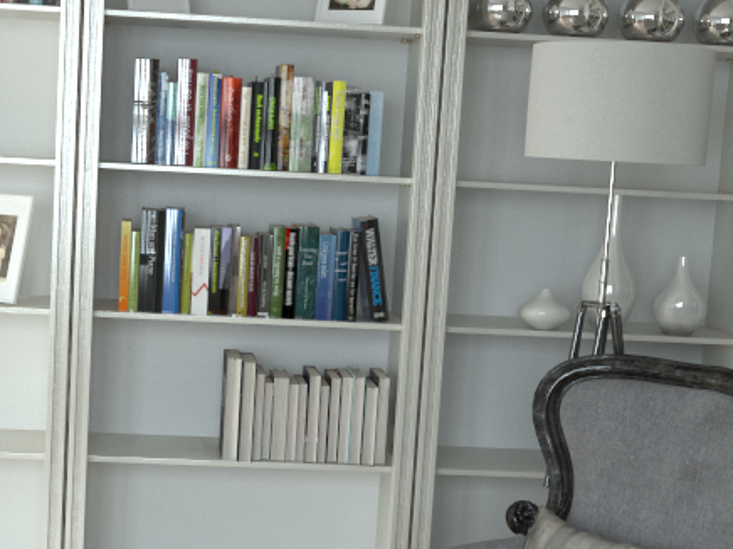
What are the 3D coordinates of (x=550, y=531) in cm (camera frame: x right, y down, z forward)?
(41, 58, 335)

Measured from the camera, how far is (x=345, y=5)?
4161 millimetres

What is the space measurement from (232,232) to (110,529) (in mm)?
1033

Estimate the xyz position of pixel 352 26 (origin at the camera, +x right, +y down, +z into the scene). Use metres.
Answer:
(-0.04, -0.67, 4.09)

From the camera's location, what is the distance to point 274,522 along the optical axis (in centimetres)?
453

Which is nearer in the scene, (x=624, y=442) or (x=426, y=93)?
(x=624, y=442)

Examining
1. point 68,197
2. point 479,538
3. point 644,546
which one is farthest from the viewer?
point 479,538

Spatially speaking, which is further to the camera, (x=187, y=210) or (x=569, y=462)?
(x=187, y=210)

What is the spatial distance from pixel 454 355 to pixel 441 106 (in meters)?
0.83

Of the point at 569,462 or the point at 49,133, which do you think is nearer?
the point at 569,462

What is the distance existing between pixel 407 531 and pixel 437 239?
0.83m

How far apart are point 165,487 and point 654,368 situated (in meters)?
1.66

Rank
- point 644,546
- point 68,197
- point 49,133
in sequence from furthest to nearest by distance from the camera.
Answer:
point 49,133 → point 68,197 → point 644,546

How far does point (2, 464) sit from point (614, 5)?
2.28 metres

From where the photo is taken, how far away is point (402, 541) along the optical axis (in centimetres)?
419

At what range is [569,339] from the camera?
15.1 feet

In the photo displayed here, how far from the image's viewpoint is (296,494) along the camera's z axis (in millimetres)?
4527

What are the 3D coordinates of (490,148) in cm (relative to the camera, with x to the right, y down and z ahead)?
(37, -37, 451)

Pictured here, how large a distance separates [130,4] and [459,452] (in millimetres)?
1630

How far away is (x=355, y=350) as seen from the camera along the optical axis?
4.51 m

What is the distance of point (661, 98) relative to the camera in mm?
3463

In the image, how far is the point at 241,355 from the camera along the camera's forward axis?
429 centimetres

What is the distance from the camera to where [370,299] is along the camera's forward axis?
13.8ft
